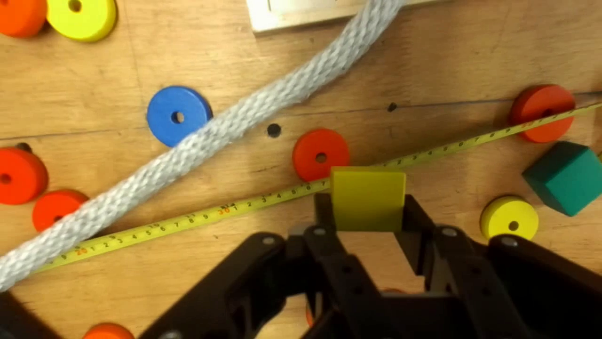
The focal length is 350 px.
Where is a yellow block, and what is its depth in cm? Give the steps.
Location: (367, 187)
Edge pixels: (331, 199), (404, 199)
Apparent size = 404 − 331 = 73 px
True size ≈ 3.2 cm
Distance from the camera = focal length × true size / apparent size = 350 × 3.2 / 73 = 15.3 cm
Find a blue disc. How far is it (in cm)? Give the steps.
Location: (176, 104)
Edge pixels: (150, 130), (200, 95)
Apparent size = √((200 − 150)² + (130 − 95)²) = 61 px
True size ≈ 3.7 cm
Distance from the camera = focal length × true size / apparent size = 350 × 3.7 / 61 = 21.2 cm
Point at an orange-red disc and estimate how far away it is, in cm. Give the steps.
Location: (320, 151)
Edge pixels: (293, 160), (347, 146)
Apparent size = √((347 − 293)² + (160 − 146)²) = 56 px
True size ≈ 3.5 cm
Distance from the camera = focal length × true size / apparent size = 350 × 3.5 / 56 = 21.9 cm
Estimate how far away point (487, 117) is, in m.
0.23
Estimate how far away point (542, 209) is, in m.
0.24
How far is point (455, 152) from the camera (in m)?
0.23
